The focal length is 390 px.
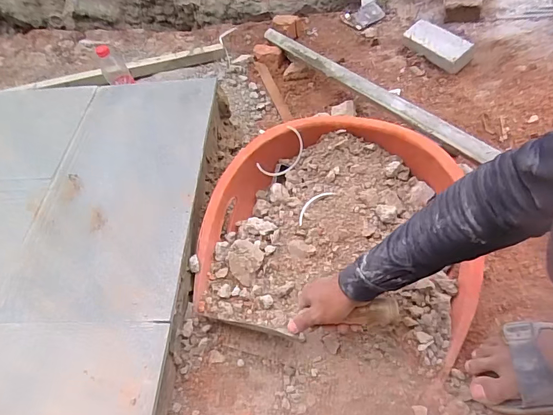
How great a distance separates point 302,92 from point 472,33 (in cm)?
51.3

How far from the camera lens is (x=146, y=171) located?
768mm

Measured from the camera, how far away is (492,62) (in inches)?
41.53

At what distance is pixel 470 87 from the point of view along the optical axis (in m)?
1.039

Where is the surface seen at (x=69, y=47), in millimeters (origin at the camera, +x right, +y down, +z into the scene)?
(-806, -624, 1508)

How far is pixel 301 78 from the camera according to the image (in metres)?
1.189

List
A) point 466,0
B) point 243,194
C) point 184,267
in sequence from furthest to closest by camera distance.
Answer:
point 466,0 > point 243,194 > point 184,267

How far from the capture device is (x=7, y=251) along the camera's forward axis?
0.680m

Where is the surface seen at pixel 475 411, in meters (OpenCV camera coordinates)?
(0.254, 0.261, 0.495)

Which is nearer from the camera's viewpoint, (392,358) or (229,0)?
(392,358)

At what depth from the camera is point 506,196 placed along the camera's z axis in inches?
13.52

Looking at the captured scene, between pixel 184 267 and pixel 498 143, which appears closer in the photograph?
pixel 184 267

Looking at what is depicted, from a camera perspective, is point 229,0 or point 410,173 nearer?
point 410,173

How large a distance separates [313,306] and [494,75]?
2.895ft

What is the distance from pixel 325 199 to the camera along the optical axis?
2.168 feet

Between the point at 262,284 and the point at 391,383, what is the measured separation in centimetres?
24.4

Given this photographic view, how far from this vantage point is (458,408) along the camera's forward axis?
1.651 ft

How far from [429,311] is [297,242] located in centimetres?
22.4

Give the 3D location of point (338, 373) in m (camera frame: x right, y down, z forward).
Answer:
(0.091, 0.241, 0.562)

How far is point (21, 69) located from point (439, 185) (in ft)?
5.095

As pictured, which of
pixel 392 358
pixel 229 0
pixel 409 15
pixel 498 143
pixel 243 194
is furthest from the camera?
pixel 229 0

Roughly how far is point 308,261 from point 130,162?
41.1 centimetres

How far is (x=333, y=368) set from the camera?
22.33 inches
